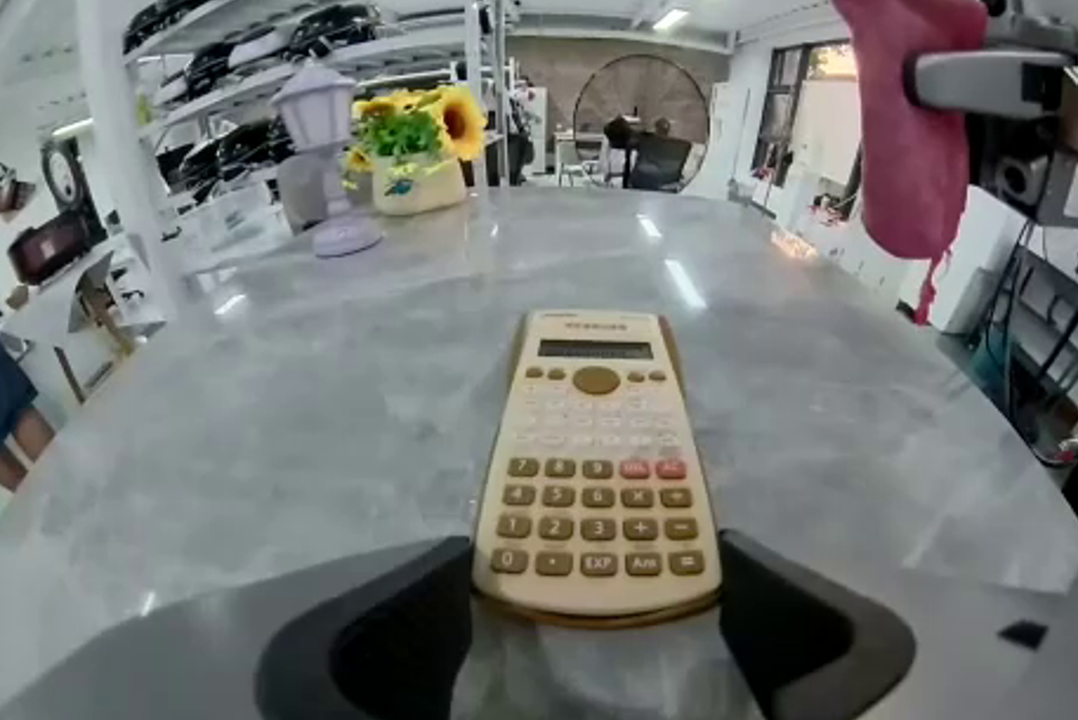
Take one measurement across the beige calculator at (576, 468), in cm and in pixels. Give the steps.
Actual size: about 7.3 cm
Opposite edges: (491, 468), (699, 468)
Size in pixels = 699 - 491 = 208 px
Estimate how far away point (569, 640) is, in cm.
9.1
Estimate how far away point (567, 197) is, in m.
0.51
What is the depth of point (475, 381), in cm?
18.0
